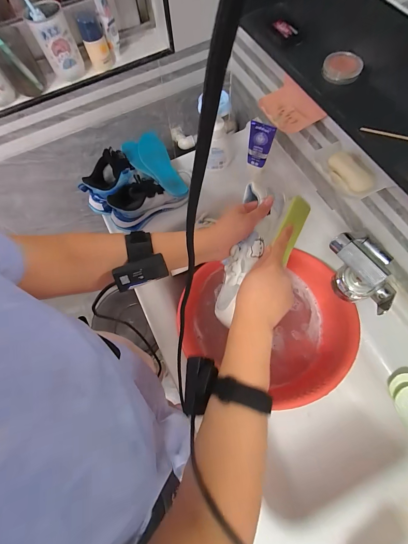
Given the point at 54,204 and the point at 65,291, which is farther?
the point at 54,204

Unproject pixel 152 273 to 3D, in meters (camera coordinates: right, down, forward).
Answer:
(-0.067, 0.002, 0.338)

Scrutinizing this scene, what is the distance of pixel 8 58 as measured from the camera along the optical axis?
547mm

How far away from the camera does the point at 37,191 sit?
0.793 meters

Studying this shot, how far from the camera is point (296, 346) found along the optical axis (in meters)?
0.589

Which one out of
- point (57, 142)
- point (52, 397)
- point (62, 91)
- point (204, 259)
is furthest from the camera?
point (57, 142)

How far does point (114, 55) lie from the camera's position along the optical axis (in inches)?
25.70

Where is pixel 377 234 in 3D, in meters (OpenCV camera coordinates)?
(0.363, -0.078, 0.545)

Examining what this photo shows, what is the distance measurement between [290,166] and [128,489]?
2.322 ft

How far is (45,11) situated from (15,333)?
0.706 metres

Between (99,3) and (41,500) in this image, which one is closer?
(41,500)

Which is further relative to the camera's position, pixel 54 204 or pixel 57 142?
pixel 54 204

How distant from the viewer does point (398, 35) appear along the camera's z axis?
432 mm

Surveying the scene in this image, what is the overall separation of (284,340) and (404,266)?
0.283 meters

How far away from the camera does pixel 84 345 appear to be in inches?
11.33

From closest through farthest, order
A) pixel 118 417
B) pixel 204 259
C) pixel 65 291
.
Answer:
1. pixel 118 417
2. pixel 65 291
3. pixel 204 259

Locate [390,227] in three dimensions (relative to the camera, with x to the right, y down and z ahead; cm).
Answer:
(35.4, -8.4, 49.4)

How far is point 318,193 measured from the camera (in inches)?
25.63

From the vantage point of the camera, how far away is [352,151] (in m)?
0.491

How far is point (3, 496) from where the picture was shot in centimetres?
15.8

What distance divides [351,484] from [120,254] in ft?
1.875

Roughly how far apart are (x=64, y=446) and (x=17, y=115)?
72.3 cm

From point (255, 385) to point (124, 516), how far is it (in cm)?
15.9
